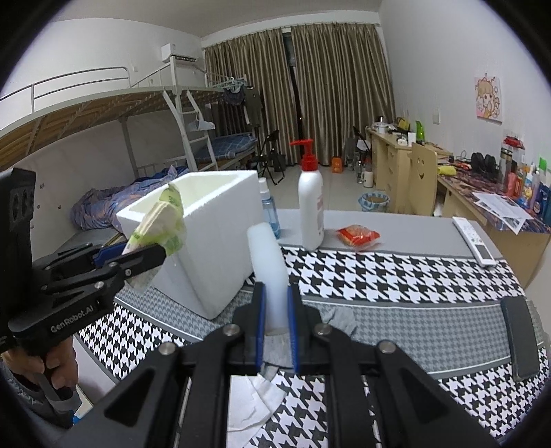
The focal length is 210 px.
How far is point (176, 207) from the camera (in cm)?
16.1
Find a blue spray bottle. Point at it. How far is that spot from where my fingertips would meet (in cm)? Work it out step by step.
Where the fingertips would meet: at (277, 292), depth ≈ 12.9 cm
Blue spray bottle: at (270, 214), depth ≈ 42.8 cm
Ahead = object depth - fingertip depth = 42.8 - 12.9 = 29.9 cm
Right of the fingertips ≈ -1.2 cm
Down from the fingertips ≈ -7.8 cm
Total distance = sqrt(ahead^2 + right^2 + down^2) = sqrt(29.9^2 + (-1.2)^2 + (-7.8)^2) = 30.9 cm
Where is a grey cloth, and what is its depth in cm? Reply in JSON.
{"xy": [336, 319], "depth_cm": 24.6}
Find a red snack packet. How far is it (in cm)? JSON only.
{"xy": [358, 236], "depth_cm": 37.6}
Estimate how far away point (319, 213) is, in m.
0.366
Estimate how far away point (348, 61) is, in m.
2.494
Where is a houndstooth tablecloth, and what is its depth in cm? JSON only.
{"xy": [396, 272], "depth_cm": 31.2}
